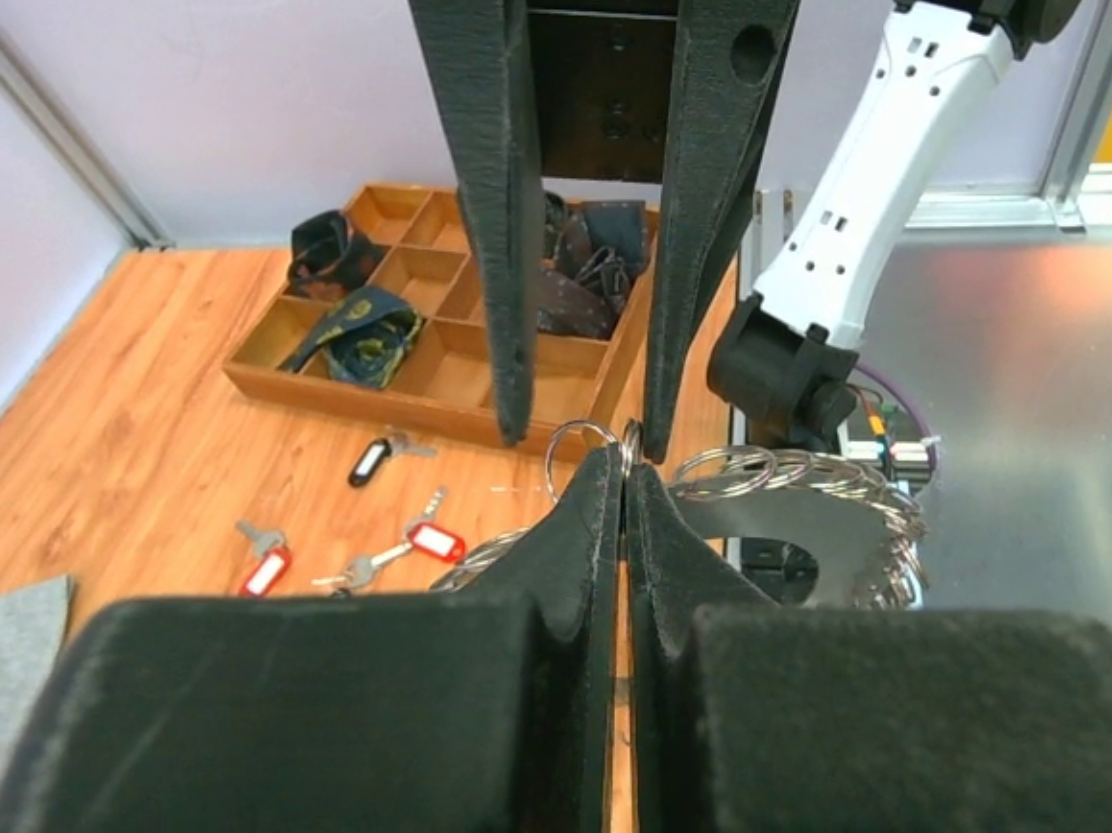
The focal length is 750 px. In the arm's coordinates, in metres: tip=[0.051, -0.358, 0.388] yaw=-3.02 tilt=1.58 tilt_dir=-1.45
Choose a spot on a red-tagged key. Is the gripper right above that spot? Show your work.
Red-tagged key: at (446, 546)
Spot straight below the gripper: (724, 831)
Error right in the image: about -0.197 m
Error up in the image: about 0.186 m
Image right, in the arm's axes = (cos(yaw), sin(yaw)) = (cos(-3.02), sin(-3.02)) = (-0.993, -0.121)
Image up, in the arm's axes = (-sin(yaw), cos(yaw)) = (0.121, -0.993)
Move = error right * image right + error up * image up = -0.197 * (-0.993, -0.121) + 0.186 * (0.121, -0.993) = (0.218, -0.161) m
Target = tip + move = (0.051, -0.358) + (0.218, -0.161) = (0.269, -0.519) m
Distance to move = sqrt(0.218^2 + (-0.161)^2) = 0.271 m
Lined up (within 0.02 m)? 0.271 >= 0.02, so no
